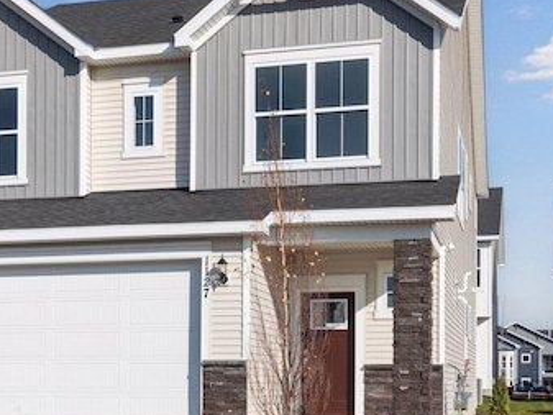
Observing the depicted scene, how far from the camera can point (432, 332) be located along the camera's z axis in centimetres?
1573

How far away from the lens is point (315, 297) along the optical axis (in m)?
17.7

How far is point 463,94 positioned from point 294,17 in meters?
6.15

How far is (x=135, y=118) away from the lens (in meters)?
17.8

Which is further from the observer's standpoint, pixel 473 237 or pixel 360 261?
pixel 473 237

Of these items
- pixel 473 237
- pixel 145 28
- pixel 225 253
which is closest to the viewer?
pixel 225 253

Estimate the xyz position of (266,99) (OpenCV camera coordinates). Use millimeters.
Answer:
(-156, -1697, 16998)

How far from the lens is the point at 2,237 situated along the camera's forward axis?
52.4ft

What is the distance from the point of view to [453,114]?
19.3 m

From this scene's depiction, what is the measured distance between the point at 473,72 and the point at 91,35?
9.61 metres

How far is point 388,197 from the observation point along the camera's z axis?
15537 mm

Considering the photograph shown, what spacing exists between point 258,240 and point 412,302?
2.36 metres

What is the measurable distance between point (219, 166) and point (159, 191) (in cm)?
109

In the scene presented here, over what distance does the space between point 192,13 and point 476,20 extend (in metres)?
6.50

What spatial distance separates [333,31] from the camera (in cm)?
1685

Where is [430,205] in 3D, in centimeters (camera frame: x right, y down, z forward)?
(210, -2, 1492)

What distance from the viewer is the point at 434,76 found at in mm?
16389

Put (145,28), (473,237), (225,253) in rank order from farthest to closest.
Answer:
(473,237) > (145,28) > (225,253)

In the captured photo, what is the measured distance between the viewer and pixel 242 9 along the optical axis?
1718cm

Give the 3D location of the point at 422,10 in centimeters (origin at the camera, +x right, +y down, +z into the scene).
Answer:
(217, -294, 1635)

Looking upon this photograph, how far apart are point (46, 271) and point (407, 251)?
5.43m

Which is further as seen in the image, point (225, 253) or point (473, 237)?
point (473, 237)

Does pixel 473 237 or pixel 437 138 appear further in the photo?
pixel 473 237
